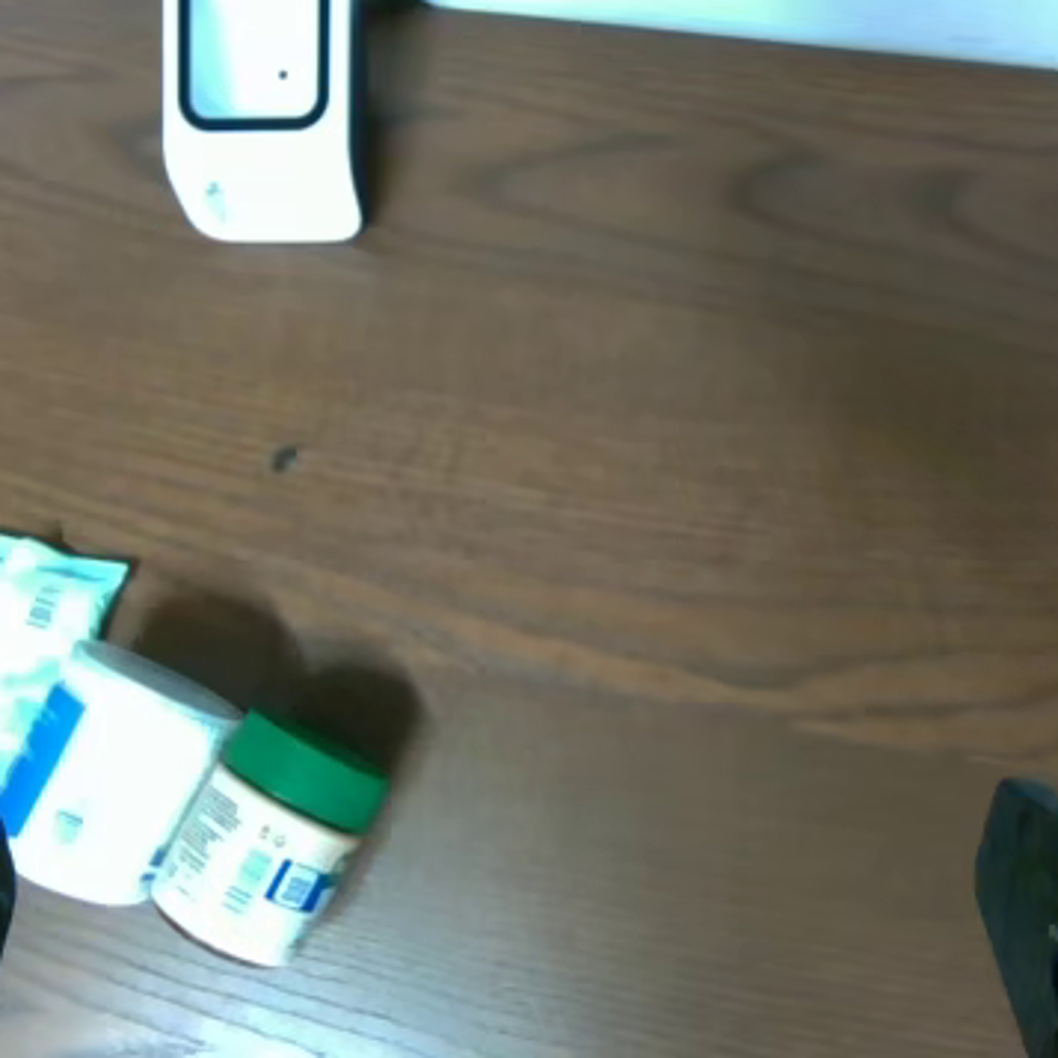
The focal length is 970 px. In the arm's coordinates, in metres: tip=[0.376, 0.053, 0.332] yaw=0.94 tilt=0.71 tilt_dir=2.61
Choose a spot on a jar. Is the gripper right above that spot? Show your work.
Jar: at (265, 840)
Where the gripper would land: (548, 815)
Gap right in the picture: about -0.106 m
Gap up in the picture: about -0.009 m
Picture right, in the arm's axes = (cos(yaw), sin(yaw)) = (cos(0.94), sin(0.94)) = (0.590, 0.808)
Picture up, in the arm's axes = (-sin(yaw), cos(yaw)) = (-0.808, 0.590)
Move = gap right * picture right + gap up * picture up = -0.106 * (0.590, 0.808) + (-0.009) * (-0.808, 0.590) = (-0.055, -0.091) m
Goal = tip + move = (0.376, 0.053) + (-0.055, -0.091) = (0.321, -0.038) m
Distance to move = sqrt((-0.055)^2 + (-0.091)^2) = 0.106 m
Lined up (within 0.02 m)? 0.106 >= 0.02, so no
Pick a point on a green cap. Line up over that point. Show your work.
Green cap: at (303, 772)
Where the gripper would land: (548, 815)
Gap right in the picture: about -0.093 m
Gap up in the picture: about 0.017 m
Picture right, in the arm's axes = (cos(yaw), sin(yaw)) = (cos(0.94), sin(0.94)) = (0.590, 0.808)
Picture up, in the arm's axes = (-sin(yaw), cos(yaw)) = (-0.808, 0.590)
Move = gap right * picture right + gap up * picture up = -0.093 * (0.590, 0.808) + 0.017 * (-0.808, 0.590) = (-0.069, -0.065) m
Goal = tip + move = (0.376, 0.053) + (-0.069, -0.065) = (0.307, -0.012) m
Distance to move = sqrt((-0.069)^2 + (-0.065)^2) = 0.095 m
Lined up already (within 0.02 m)? 0.095 >= 0.02, so no
